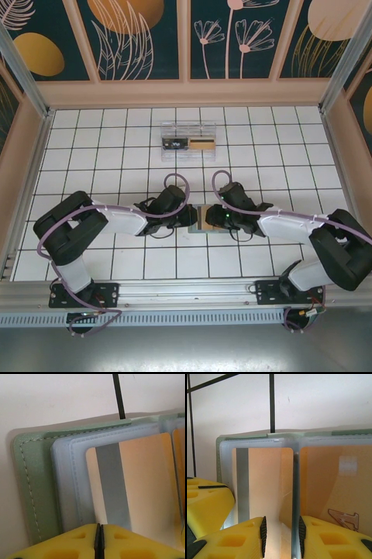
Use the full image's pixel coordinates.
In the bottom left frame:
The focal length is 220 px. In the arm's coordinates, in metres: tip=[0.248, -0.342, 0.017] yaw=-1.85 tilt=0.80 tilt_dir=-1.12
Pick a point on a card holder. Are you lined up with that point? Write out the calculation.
Card holder: pixel (24, 486)
Where the gripper would land, going straight down: (86, 529)
Offset right in the image: about -0.029 m
Offset up in the image: about 0.021 m
Image right, in the arm's axes = (cos(yaw), sin(yaw)) = (cos(-1.85), sin(-1.85)) = (-0.276, -0.961)
Image up, in the arm's axes = (-sin(yaw), cos(yaw)) = (0.961, -0.276)
Move = offset right * image right + offset up * image up = -0.029 * (-0.276, -0.961) + 0.021 * (0.961, -0.276) = (0.028, 0.022) m
Goal = tip + move = (0.248, -0.342) + (0.028, 0.022) = (0.276, -0.320) m
Distance to move = sqrt(0.028^2 + 0.022^2) = 0.036 m
Lined up (within 0.02 m)? 0.036 >= 0.02, so no
